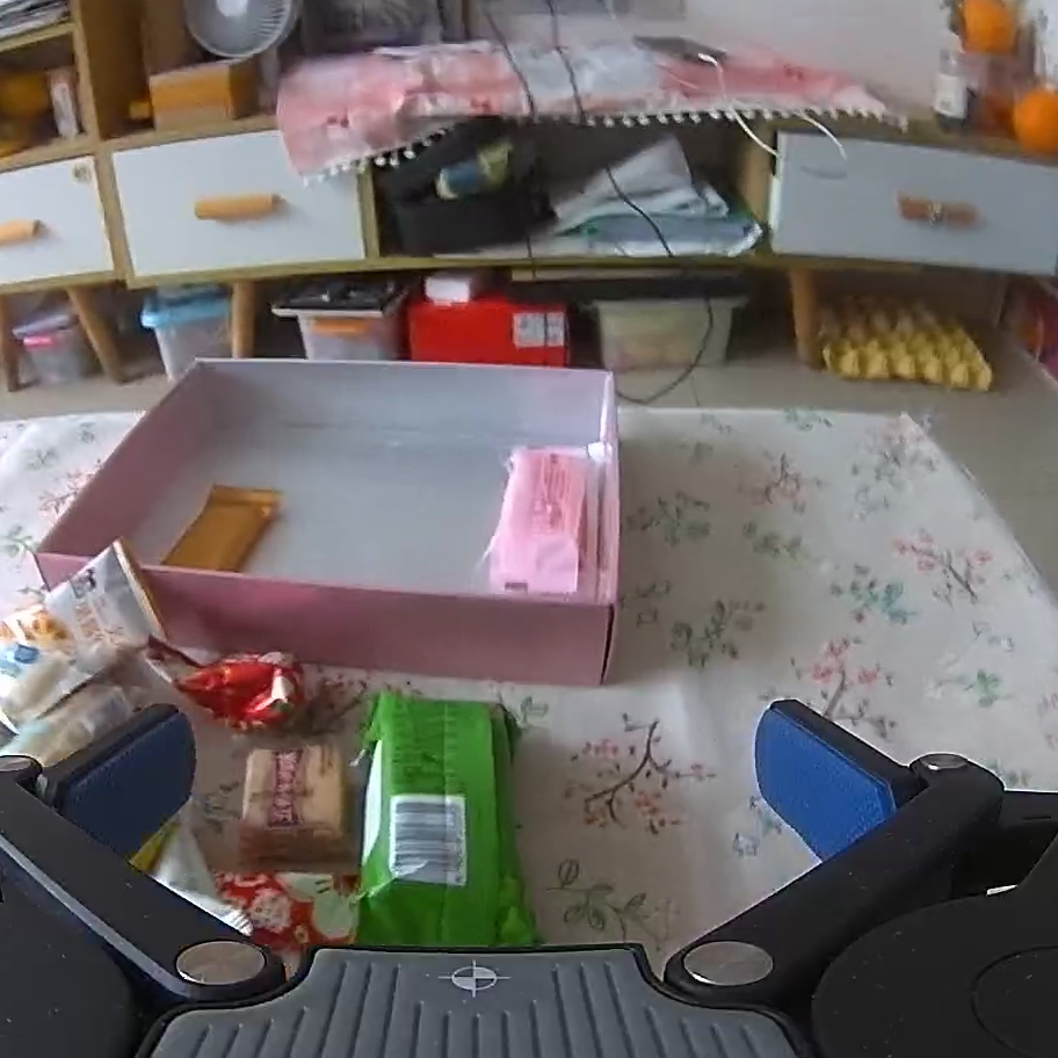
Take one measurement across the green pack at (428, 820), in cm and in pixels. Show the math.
Actual size ≈ 4.5 cm
Edges: (364, 817), (512, 824)
Size in pixels = √((512 - 364)² + (824 - 817)²) = 148 px
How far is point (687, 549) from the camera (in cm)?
40.9
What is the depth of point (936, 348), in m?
1.222
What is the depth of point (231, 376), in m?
0.492
